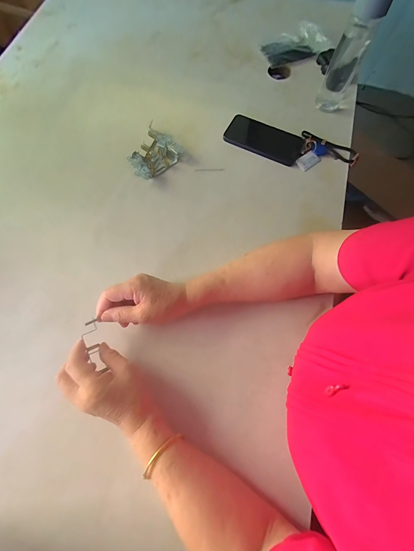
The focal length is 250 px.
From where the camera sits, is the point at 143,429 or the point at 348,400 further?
the point at 143,429

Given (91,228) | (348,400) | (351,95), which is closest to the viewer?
(348,400)

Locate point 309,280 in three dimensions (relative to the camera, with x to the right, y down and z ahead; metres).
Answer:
(0.168, 0.009, 0.406)

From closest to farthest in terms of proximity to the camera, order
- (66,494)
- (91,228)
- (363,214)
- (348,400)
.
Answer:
(348,400) < (66,494) < (91,228) < (363,214)

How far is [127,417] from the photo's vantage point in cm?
32.4

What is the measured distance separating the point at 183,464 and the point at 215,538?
77mm

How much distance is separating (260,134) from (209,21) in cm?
39.3

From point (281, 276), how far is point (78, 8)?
0.970 m

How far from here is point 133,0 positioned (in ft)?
2.314

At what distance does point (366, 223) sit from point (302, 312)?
0.721m

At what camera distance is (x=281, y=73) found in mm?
645

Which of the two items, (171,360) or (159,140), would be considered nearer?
(171,360)

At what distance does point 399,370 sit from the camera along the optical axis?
0.212m

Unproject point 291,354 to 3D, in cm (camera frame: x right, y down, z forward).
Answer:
(14.0, 13.1, 41.1)

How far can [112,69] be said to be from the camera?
583 millimetres

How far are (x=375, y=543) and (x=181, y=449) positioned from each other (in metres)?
0.219

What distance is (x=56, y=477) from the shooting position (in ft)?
1.159

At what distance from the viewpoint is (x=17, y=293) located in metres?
0.450

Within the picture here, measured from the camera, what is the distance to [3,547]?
32.6 centimetres

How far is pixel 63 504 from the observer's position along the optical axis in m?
0.345

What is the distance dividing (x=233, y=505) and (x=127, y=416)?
170mm

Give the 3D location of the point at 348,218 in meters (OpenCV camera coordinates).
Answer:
(0.540, -0.216, 0.943)
